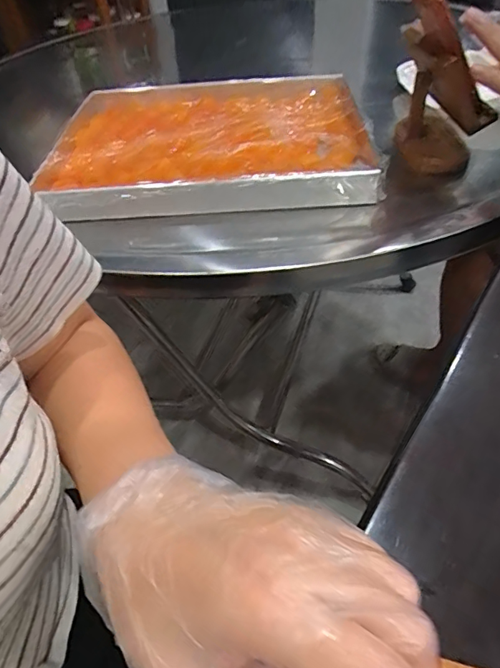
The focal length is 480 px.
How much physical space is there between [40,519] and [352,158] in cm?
47.2

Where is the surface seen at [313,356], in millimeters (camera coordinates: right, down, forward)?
(194, 69, 1463)

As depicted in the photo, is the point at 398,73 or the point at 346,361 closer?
the point at 398,73

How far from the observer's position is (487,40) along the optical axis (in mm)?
441

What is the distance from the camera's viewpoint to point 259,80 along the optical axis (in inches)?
28.59

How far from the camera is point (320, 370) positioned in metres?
1.428

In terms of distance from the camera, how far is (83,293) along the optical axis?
1.061 feet

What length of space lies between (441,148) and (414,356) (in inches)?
32.07

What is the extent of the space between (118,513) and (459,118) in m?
0.550

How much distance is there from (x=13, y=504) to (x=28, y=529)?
0.017m

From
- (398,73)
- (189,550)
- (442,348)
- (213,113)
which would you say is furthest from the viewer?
(442,348)

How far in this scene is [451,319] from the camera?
1096mm

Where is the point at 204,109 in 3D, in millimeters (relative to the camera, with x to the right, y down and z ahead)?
(-65, -324, 695)

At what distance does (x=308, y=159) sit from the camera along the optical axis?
560mm

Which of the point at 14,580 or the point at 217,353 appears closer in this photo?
the point at 14,580

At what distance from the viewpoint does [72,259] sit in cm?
30.7

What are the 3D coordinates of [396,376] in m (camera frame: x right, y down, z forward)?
(0.402, 0.116, 1.321)

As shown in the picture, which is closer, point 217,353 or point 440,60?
point 440,60

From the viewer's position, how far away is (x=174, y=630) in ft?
0.538

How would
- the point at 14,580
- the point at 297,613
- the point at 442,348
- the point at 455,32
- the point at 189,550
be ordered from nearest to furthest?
the point at 297,613, the point at 189,550, the point at 14,580, the point at 455,32, the point at 442,348

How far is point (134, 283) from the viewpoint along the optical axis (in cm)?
47.9

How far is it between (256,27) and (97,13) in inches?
52.98

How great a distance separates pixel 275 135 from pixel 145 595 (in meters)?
0.560
